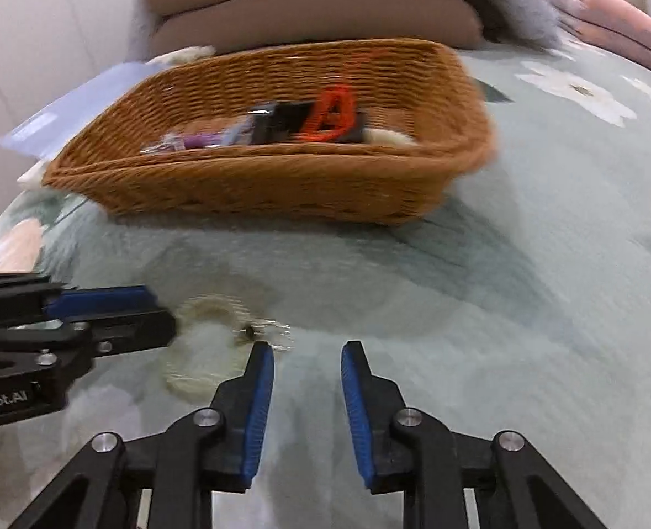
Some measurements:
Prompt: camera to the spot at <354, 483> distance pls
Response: approximately 4.2 inches

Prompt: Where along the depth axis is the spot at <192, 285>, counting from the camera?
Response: approximately 6.8 inches

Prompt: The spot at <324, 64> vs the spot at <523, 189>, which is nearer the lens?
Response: the spot at <523, 189>

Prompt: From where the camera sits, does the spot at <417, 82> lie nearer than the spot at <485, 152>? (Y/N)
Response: N

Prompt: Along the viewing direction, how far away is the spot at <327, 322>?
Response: approximately 6.0 inches

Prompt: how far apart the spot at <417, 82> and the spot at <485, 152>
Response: approximately 6.1 inches

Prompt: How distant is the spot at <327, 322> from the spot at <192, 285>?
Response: approximately 3.0 inches

